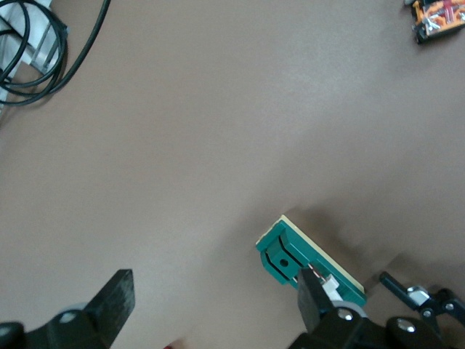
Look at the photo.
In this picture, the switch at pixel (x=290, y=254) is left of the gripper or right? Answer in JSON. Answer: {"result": "right"}
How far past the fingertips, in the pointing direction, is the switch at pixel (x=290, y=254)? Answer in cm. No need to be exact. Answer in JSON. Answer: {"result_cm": 11}
